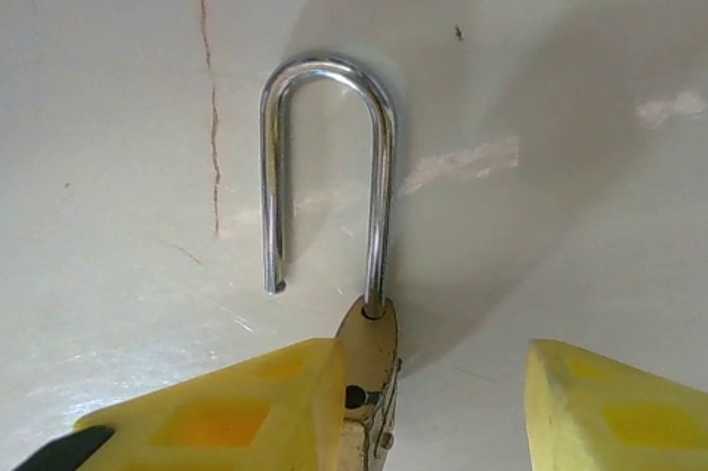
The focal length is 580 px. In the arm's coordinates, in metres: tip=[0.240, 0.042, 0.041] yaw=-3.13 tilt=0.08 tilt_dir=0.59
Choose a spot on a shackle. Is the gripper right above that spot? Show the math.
Shackle: at (303, 70)
Going straight down, the gripper lands at: (444, 262)
Error right in the picture ≈ -0.024 m
Error up in the picture ≈ 0.040 m
Picture right, in the arm's axes = (cos(yaw), sin(yaw)) = (cos(-3.13), sin(-3.13)) = (-1.000, -0.012)
Picture up, in the arm's axes = (-sin(yaw), cos(yaw)) = (0.012, -1.000)
Move = error right × picture right + error up × picture up = -0.024 × (-1.000, -0.012) + 0.040 × (0.012, -1.000) = (0.024, -0.040) m
Goal = tip + move = (0.240, 0.042) + (0.024, -0.040) = (0.264, 0.002) m
Distance to move = √(0.024² + (-0.040)²) = 0.047 m
Lined up (within 0.02 m)? 0.047 ≥ 0.02, so no
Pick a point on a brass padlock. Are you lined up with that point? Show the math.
Brass padlock: at (365, 335)
Going straight down, the gripper lands at: (444, 262)
Error right in the picture ≈ -0.014 m
Error up in the picture ≈ -0.011 m
Picture right, in the arm's axes = (cos(yaw), sin(yaw)) = (cos(-3.13), sin(-3.13)) = (-1.000, -0.012)
Picture up, in the arm's axes = (-sin(yaw), cos(yaw)) = (0.012, -1.000)
Move = error right × picture right + error up × picture up = -0.014 × (-1.000, -0.012) + (-0.011) × (0.012, -1.000) = (0.014, 0.011) m
Goal = tip + move = (0.240, 0.042) + (0.014, 0.011) = (0.254, 0.053) m
Distance to move = √(0.014² + 0.011²) = 0.018 m
Lined up (within 0.02 m)? 0.018 < 0.02, so yes
